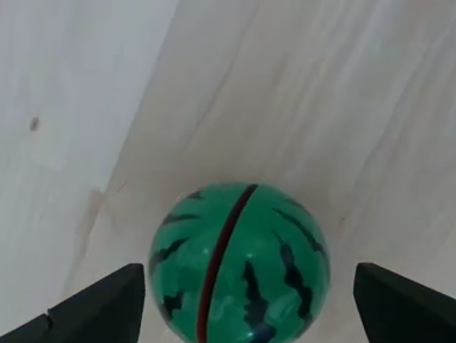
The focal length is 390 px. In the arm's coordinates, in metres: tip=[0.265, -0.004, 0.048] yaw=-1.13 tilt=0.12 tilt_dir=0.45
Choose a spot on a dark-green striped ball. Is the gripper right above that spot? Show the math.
Dark-green striped ball: pixel (239, 285)
Where the gripper would land: (252, 279)
Offset right in the picture ≈ -0.004 m
Offset up in the picture ≈ -0.001 m
Picture right, in the arm's axes = (cos(yaw), sin(yaw)) = (cos(-1.13), sin(-1.13)) = (0.427, -0.904)
Picture up, in the arm's axes = (-sin(yaw), cos(yaw)) = (0.904, 0.427)
Move = offset right · picture right + offset up · picture up = -0.004 · (0.427, -0.904) + (-0.001) · (0.904, 0.427) = (-0.003, 0.003) m
New position = tip + move = (0.265, -0.004) + (-0.003, 0.003) = (0.262, -0.001) m
Distance to move = √((-0.003)² + 0.003²) = 0.004 m
Lined up (within 0.02 m)? 0.004 < 0.02, so yes
